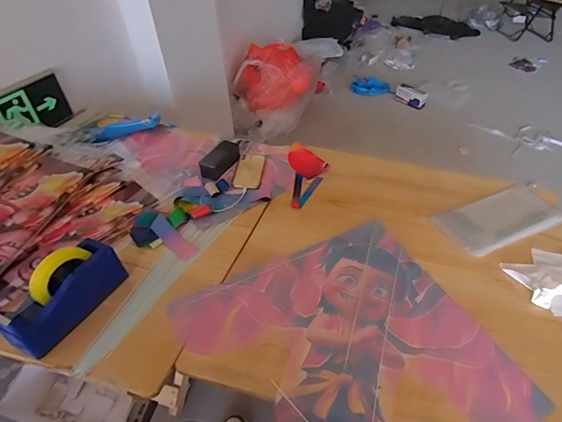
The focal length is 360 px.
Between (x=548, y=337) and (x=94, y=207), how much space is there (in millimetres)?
1026

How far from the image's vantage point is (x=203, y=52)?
1.748 meters

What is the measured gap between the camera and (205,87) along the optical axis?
182.7 cm

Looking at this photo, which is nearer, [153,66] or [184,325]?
[184,325]

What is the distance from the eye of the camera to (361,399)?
0.592 metres

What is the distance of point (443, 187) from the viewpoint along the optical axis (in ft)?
3.256

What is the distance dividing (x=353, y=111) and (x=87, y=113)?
1.443 m

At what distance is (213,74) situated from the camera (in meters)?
1.851

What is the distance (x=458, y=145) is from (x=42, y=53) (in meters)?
1.897

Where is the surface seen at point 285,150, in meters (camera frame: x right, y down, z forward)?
(0.022, -0.189, 1.154)

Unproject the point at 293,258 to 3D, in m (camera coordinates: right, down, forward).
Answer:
(0.034, 0.109, 0.823)

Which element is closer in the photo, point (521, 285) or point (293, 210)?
point (521, 285)

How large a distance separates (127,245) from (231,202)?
0.838 feet

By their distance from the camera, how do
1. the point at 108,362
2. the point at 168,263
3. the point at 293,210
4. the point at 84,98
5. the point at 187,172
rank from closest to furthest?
the point at 108,362
the point at 168,263
the point at 293,210
the point at 187,172
the point at 84,98

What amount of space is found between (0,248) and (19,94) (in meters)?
0.547

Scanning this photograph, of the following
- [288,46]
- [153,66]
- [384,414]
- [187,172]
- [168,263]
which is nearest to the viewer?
[384,414]

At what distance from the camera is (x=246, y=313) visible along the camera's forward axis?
729 mm

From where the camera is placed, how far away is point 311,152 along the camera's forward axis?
3.572 feet

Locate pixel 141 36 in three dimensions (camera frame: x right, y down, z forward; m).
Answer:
(-0.516, -0.665, 1.489)

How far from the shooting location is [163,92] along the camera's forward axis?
1.632 m

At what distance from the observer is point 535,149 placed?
1907mm

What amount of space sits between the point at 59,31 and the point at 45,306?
91.0 cm
